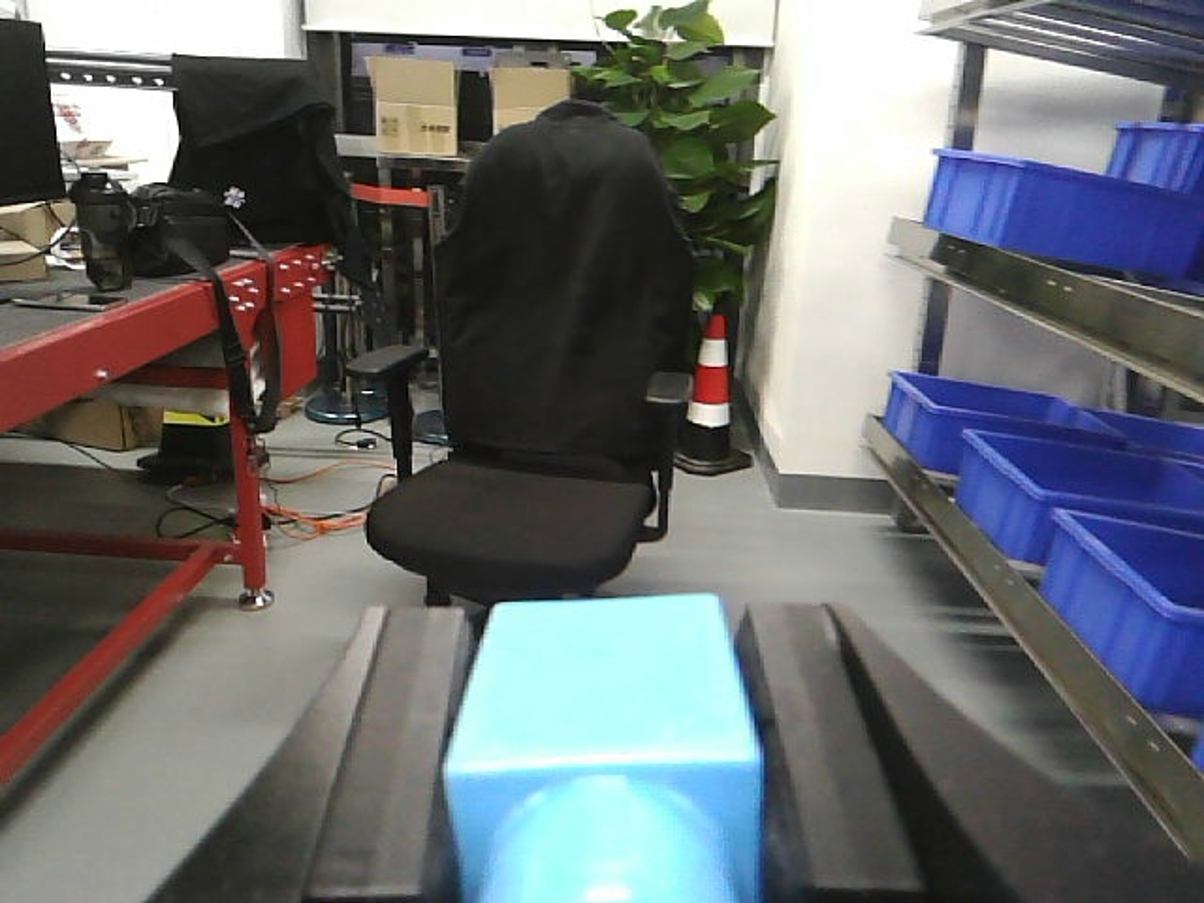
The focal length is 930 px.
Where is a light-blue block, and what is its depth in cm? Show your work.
Position in the image: (606, 736)
Edges: (448, 748), (760, 748)
Size in pixels = 760 - 448 = 312 px
True size ≈ 2.8 cm
Distance = focal length × true size / size in pixels = 930 × 2.8 / 312 = 8.3 cm
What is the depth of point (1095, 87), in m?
2.32
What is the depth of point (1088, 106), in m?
2.34
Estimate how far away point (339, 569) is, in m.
2.31
